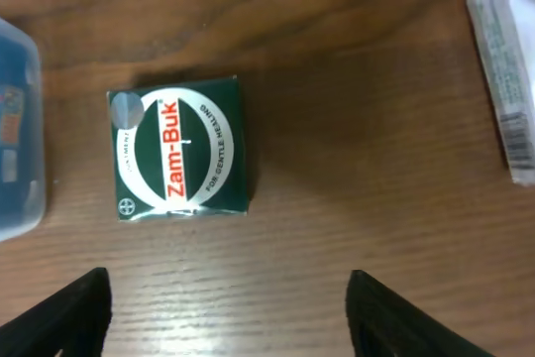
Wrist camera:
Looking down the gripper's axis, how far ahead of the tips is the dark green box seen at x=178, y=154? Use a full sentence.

Along where the gripper points, the separation between its tips and the dark green box seen at x=178, y=154 is 2.6 inches.

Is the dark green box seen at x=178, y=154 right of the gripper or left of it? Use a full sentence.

With the gripper as reference, the dark green box seen at x=178, y=154 sits to the left.

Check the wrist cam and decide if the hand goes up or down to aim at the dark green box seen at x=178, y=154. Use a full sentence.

To point straight at the dark green box seen at x=178, y=154, the robot's hand shifts in its camera picture up.

